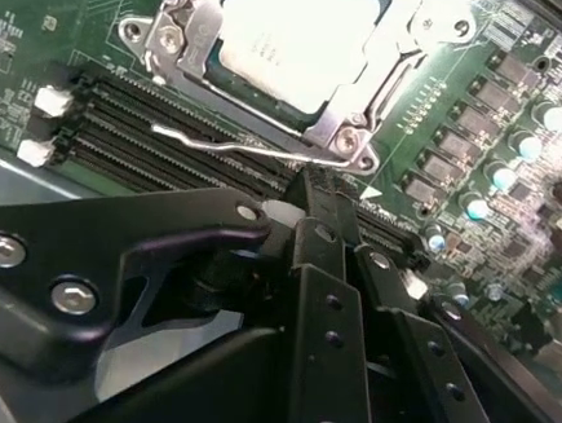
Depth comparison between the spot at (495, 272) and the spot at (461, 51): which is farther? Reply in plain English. As for the spot at (495, 272) and the spot at (461, 51), the farther away is the spot at (495, 272).
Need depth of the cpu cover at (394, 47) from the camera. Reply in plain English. The distance between the lens and the cpu cover at (394, 47) is 16.7 centimeters.
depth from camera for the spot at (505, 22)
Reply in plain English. The depth of the spot at (505, 22) is 16.9 centimeters.
